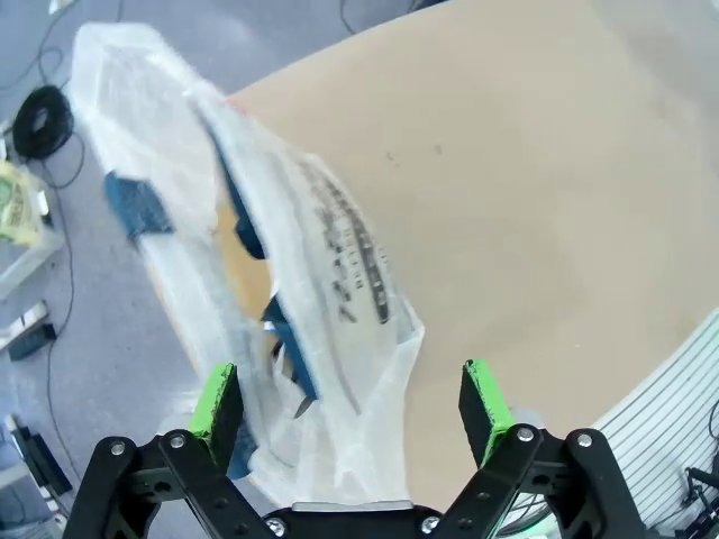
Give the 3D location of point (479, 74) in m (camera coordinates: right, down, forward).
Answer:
(0.156, -0.259, 0.469)

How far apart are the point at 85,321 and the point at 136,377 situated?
0.319m

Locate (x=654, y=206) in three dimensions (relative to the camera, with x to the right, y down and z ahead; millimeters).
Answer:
(416, -96, 462)

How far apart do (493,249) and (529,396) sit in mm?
185

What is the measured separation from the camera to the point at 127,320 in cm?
136.5

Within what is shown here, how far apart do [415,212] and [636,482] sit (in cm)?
67.7

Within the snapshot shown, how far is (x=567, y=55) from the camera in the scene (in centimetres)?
47.2

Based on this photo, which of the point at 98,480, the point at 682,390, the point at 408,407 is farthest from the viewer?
the point at 682,390

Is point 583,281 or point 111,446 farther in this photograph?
point 583,281

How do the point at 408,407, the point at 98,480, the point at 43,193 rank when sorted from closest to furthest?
the point at 98,480 < the point at 408,407 < the point at 43,193

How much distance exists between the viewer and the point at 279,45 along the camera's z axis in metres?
1.403

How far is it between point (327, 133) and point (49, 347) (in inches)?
64.44

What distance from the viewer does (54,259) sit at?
137.2 centimetres

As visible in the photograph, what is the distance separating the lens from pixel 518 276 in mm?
456

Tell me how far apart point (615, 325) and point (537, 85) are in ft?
1.090

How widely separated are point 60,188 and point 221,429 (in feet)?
5.955

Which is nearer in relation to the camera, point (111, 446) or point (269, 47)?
point (111, 446)

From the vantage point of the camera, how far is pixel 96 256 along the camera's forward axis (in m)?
1.373

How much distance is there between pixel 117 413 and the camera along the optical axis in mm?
1352

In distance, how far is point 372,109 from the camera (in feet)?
1.527

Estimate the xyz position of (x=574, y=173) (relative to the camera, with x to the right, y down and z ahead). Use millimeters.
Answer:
(277, -130, 463)

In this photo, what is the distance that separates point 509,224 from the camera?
0.459 m

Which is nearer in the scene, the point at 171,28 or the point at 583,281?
the point at 583,281
